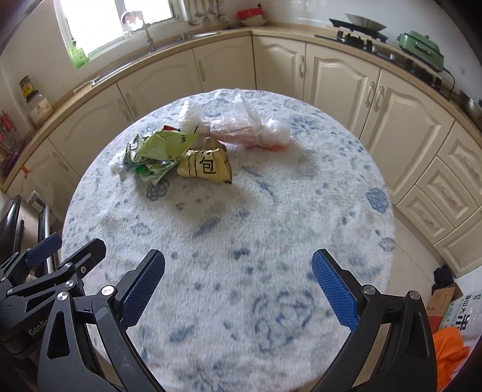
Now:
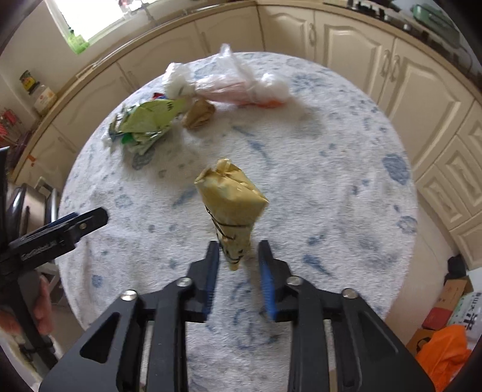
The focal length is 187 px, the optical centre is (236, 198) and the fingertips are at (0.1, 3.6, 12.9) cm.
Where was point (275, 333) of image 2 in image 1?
[289, 336]
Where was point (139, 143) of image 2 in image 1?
[152, 173]
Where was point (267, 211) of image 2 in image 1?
[276, 240]
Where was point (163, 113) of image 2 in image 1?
[176, 144]
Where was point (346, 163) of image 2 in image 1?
[337, 199]
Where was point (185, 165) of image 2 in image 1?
[202, 200]
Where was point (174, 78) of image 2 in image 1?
[189, 116]
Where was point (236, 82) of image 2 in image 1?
[245, 126]
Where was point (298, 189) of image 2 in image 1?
[300, 221]
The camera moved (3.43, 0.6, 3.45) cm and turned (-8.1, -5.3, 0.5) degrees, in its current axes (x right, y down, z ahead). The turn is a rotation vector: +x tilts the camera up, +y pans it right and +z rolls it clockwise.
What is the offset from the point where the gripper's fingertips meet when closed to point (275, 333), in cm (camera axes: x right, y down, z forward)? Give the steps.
In image 1: (289, 336)
Lens distortion: too large to triangulate
Estimated depth ≈ 11.1 cm
Right of the camera ≈ 2.9 cm
Down from the camera ≈ 10.2 cm
From the fingertips = (right, down, depth) − fingertips = (2.9, 10.2, 11.1) − (0.1, 3.6, 12.9) = (2.8, 6.6, -1.8) cm
Between the fingers? no
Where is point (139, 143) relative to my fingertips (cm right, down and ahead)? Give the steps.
In image 1: (152, 173)
Lens distortion: too large to triangulate
Estimated depth ≈ 21.5 cm
Right of the camera ≈ -12.9 cm
Down from the camera ≈ -7.2 cm
From the fingertips = (right, down, depth) − fingertips = (-12.9, -7.2, 21.5) − (0.1, 3.6, 12.9) = (-13.0, -10.8, 8.6) cm
Between the fingers? no
